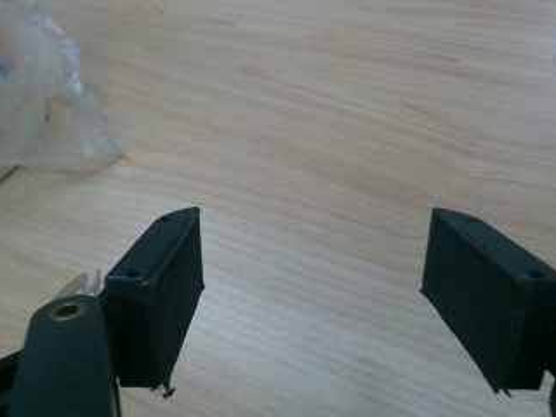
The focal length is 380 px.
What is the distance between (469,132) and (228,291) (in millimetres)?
164

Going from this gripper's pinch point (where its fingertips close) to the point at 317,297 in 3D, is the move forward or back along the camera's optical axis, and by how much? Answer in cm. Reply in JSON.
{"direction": "forward", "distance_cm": 6.0}

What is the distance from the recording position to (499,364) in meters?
0.071

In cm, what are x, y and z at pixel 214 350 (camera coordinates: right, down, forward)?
(-2.7, 6.1, 16.3)

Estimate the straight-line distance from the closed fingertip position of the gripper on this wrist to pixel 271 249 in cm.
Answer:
7.8

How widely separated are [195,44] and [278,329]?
0.766 ft

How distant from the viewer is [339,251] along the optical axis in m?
0.184

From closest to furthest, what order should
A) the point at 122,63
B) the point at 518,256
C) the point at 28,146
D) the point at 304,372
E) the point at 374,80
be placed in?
1. the point at 518,256
2. the point at 304,372
3. the point at 28,146
4. the point at 374,80
5. the point at 122,63

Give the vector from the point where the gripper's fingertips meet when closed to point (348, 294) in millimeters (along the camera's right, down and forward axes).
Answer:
(22, 33, 59)

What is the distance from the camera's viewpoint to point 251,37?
0.969ft

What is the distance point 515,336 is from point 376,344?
0.320ft

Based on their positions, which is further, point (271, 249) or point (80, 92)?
point (80, 92)

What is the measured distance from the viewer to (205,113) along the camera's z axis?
24.9cm

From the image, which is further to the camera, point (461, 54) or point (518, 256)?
point (461, 54)

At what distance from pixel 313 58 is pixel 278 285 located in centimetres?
17.6

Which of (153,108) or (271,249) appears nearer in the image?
(271,249)

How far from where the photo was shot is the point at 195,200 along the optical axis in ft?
0.686

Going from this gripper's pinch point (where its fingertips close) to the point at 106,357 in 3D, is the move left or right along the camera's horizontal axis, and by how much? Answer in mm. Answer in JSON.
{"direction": "left", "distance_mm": 34}

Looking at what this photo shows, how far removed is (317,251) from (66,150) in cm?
15.8

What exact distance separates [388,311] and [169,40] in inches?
10.40

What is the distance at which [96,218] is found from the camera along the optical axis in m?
0.208

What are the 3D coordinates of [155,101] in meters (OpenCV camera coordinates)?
(-0.084, -0.074, 0.260)

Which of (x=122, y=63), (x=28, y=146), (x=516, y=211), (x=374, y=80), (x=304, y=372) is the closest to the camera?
(x=304, y=372)

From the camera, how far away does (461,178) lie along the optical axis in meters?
0.202

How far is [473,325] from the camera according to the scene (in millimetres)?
79

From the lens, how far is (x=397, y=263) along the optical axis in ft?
0.585

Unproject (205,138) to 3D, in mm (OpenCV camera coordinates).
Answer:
(-45, -44, 236)
